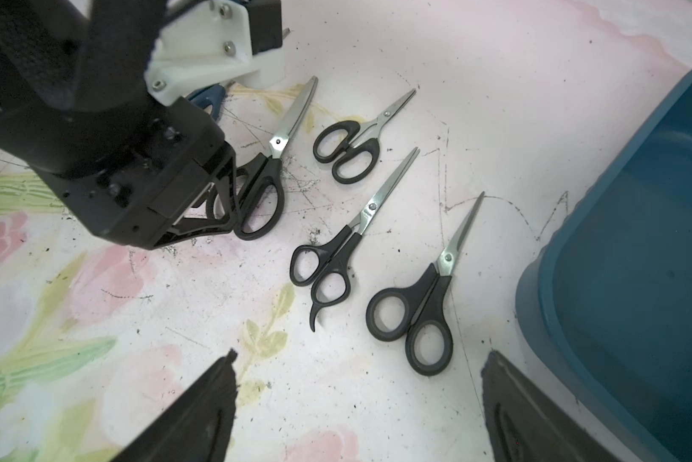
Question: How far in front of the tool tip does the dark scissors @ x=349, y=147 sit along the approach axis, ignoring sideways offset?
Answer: approximately 193mm

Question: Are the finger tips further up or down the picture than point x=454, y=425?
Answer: up

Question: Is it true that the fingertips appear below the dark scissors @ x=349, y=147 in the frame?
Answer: yes

